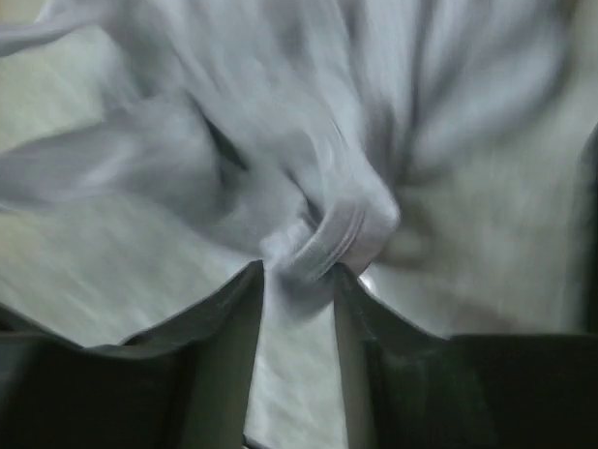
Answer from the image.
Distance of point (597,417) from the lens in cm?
2.8cm
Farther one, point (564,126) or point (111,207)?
Point (111,207)
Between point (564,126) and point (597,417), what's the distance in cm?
20.1cm
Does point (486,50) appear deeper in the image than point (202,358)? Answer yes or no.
Yes
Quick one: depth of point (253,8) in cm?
25.2cm
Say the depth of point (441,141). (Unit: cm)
21.0cm
